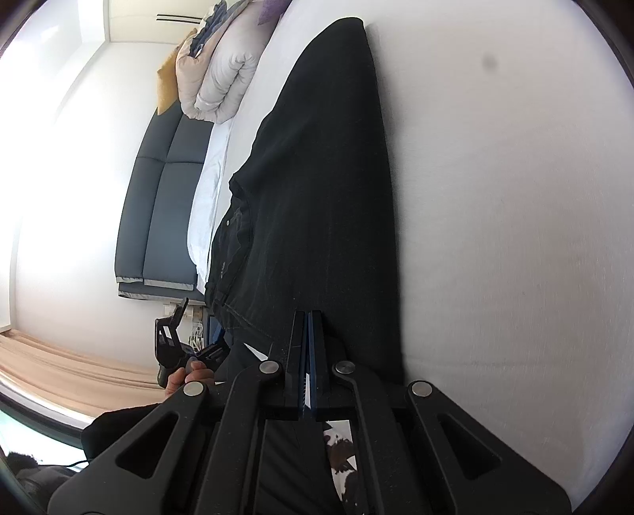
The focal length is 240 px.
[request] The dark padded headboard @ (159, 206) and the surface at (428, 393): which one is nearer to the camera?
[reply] The surface at (428, 393).
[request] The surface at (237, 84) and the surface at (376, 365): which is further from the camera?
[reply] The surface at (237, 84).
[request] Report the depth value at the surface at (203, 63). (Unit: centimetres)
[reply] 68.3 cm.
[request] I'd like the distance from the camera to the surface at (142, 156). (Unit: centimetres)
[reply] 137.1 cm.
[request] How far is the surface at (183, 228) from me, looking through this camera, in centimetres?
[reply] 147.3 cm.
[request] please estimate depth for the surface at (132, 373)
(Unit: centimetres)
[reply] 117.1 cm.
